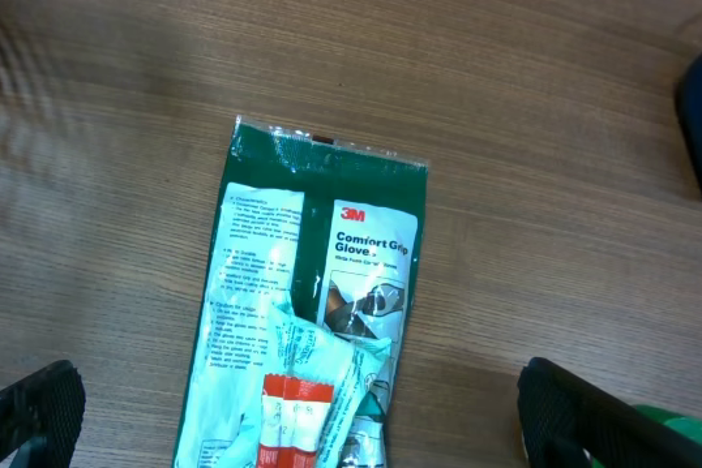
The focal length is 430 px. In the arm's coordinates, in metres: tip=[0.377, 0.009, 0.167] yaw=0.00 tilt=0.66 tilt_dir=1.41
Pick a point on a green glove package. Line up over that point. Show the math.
Green glove package: pixel (312, 267)
Where the gripper would land: (270, 344)
Gap right in the image ≈ 0.026 m
Gap up in the image ≈ 0.045 m
Image right, in the arm's axes = (cos(yaw), sin(yaw)) = (cos(0.00), sin(0.00)) = (1.000, 0.000)
Image up, in the arm's axes = (-sin(yaw), cos(yaw)) = (0.000, 1.000)
Move = gap right × image right + gap up × image up = 0.026 × (1.000, 0.000) + 0.045 × (0.000, 1.000) = (0.026, 0.045) m
New position = tip + move = (0.377, 0.009) + (0.026, 0.045) = (0.403, 0.054) m
Length of the move = √(0.026² + 0.045²) = 0.052 m
Lined up before the move (within 0.02 m)? 0.052 ≥ 0.02, so no
